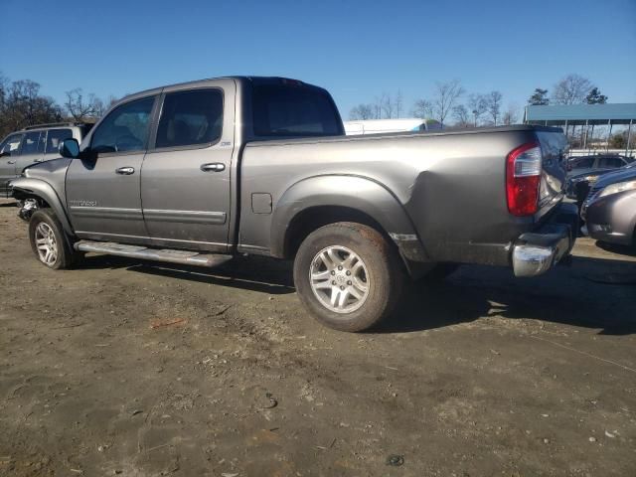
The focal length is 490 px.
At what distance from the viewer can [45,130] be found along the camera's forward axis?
11398 mm

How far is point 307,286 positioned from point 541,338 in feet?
5.84

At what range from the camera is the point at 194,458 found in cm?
225

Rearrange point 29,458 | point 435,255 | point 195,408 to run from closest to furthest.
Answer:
point 29,458 → point 195,408 → point 435,255

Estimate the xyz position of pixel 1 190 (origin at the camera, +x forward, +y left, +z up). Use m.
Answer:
(12.41, 7.98, 1.22)

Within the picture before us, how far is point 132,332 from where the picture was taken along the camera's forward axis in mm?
3838

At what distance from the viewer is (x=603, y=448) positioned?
2279 millimetres

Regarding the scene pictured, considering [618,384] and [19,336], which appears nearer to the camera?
[618,384]

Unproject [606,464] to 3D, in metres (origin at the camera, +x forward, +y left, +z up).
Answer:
(2.16, -1.27, -0.99)

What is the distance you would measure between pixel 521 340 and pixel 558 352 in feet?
0.91

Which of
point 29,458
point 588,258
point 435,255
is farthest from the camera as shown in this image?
point 588,258

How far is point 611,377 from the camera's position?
3004 mm

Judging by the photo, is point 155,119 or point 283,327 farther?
point 155,119

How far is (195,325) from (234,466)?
1.91 metres

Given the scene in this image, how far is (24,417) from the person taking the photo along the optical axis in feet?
8.55

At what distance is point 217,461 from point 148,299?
9.00 ft

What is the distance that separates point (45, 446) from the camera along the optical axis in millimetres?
2361

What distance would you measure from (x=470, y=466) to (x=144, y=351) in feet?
7.57

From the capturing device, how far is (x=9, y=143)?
40.6ft

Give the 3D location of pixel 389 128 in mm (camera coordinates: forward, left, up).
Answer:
(18500, -2673, 4131)

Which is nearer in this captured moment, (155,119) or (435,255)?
(435,255)

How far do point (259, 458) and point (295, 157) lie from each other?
7.25 feet

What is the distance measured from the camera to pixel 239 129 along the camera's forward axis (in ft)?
13.6
